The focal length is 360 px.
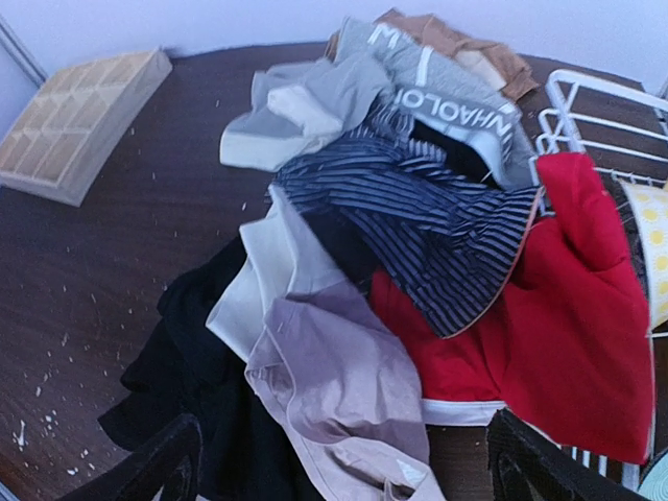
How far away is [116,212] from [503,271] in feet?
1.353

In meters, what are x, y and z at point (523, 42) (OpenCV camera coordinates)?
(0.251, -0.280, 0.380)

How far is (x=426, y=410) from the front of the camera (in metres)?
0.236

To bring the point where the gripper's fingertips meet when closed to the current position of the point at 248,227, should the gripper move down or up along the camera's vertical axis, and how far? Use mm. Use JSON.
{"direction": "up", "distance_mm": 69}

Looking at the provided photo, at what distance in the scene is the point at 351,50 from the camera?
34.7 cm

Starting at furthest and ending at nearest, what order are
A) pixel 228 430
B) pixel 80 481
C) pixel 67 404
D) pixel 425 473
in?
pixel 67 404
pixel 80 481
pixel 228 430
pixel 425 473

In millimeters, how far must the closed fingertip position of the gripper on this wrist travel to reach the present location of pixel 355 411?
133

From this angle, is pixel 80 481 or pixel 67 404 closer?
pixel 80 481

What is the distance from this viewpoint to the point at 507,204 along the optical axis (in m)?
0.243

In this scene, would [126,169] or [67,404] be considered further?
[126,169]

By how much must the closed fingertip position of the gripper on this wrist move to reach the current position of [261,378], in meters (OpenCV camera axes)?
(-0.047, 0.022, 0.105)

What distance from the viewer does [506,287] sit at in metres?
0.226

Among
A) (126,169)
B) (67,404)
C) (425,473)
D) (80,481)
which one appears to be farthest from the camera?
(126,169)

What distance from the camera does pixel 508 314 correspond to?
0.205m

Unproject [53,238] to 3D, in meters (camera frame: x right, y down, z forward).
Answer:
(-0.386, -0.013, 0.372)

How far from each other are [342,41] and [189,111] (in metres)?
0.223

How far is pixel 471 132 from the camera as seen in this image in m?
0.297

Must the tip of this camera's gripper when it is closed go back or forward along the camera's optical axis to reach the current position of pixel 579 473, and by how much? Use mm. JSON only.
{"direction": "back", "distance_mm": 39}

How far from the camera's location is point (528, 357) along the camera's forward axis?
17.3cm

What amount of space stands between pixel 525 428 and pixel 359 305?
6.99 inches

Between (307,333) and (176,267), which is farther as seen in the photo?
(176,267)

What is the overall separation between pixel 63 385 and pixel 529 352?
432mm

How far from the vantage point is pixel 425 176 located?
0.276 m

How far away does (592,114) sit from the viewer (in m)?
0.337

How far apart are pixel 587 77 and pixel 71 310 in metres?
0.557

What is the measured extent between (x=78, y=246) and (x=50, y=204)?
0.131 metres

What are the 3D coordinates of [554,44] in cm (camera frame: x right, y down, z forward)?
(29.5, -27.9, 36.6)
